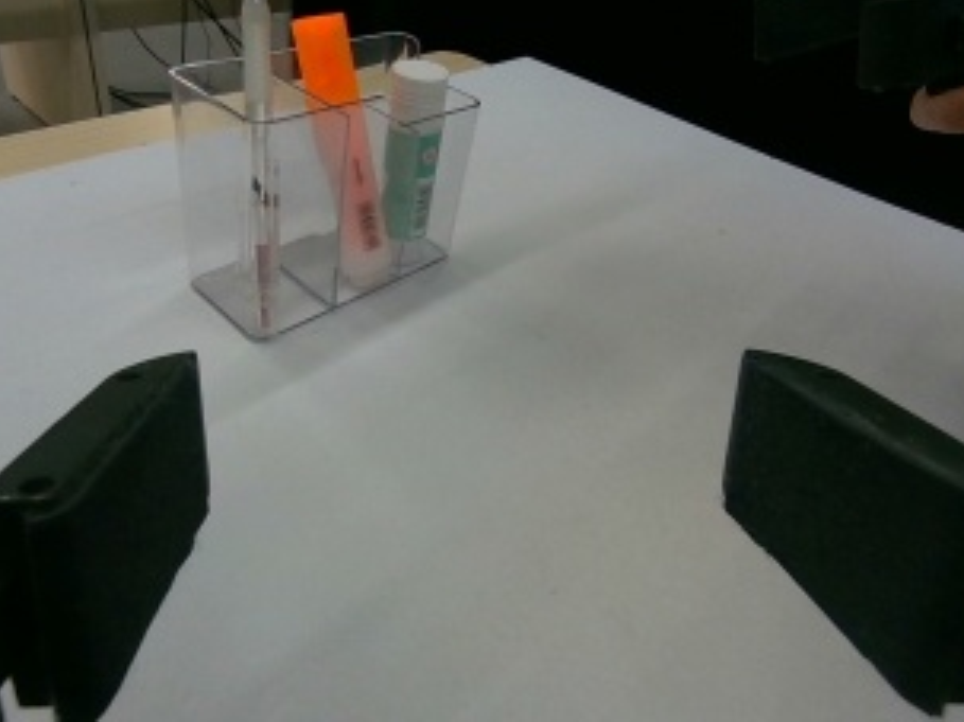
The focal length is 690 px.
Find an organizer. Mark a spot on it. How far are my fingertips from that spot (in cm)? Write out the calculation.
Where the fingertips would meet: pixel (471, 386), depth ~ 11.4 cm
Organizer: pixel (332, 173), depth ~ 27.4 cm
Ahead = object depth - fingertip depth = 27.4 - 11.4 = 16.0 cm
Right of the fingertips ~ -4.2 cm
Down from the fingertips ~ -7.4 cm
Distance = sqrt(ahead**2 + right**2 + down**2) = sqrt(16.0**2 + (-4.2)**2 + (-7.4)**2) = 18.1 cm
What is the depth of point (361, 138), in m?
0.275
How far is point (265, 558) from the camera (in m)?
0.224
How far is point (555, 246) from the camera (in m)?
0.404
